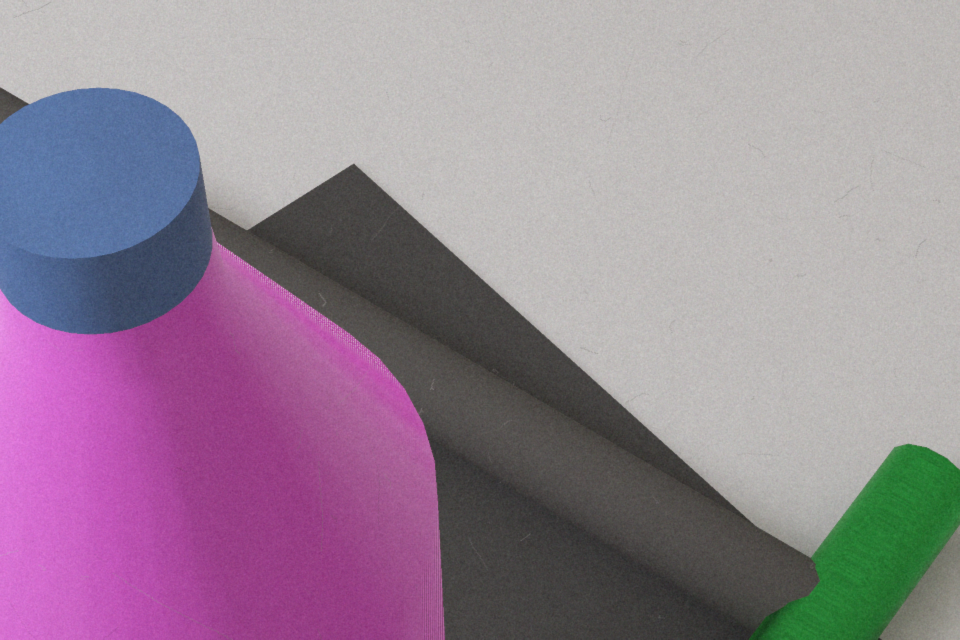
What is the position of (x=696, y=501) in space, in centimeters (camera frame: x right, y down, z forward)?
(5.8, 4.8, 61.0)

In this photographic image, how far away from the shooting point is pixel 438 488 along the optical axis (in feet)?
2.108

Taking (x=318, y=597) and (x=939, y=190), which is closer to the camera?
(x=318, y=597)

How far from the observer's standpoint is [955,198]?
27.87 inches

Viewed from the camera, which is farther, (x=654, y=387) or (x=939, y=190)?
(x=939, y=190)

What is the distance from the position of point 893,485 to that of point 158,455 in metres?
0.333

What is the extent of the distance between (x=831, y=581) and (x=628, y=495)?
5.8 cm

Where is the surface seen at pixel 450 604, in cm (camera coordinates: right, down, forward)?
(-0.8, 7.7, 61.9)

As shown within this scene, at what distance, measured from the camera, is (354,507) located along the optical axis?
341 mm

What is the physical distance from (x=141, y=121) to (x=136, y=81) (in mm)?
446

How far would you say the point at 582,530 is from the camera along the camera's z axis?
24.55 inches

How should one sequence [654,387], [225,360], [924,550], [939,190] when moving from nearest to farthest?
[225,360] < [924,550] < [654,387] < [939,190]

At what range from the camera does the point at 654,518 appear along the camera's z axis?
60.7 cm

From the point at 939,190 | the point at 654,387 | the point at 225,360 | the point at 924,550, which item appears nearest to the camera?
the point at 225,360

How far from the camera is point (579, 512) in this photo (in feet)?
2.024

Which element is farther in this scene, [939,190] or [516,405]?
[939,190]

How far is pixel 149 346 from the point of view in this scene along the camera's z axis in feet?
1.011

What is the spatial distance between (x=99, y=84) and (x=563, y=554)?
0.233 metres

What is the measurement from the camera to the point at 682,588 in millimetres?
610

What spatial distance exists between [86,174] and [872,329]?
41.3 centimetres

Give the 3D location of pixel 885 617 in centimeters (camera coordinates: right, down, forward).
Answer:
(10.5, 7.7, 59.5)

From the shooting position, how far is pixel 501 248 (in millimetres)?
698
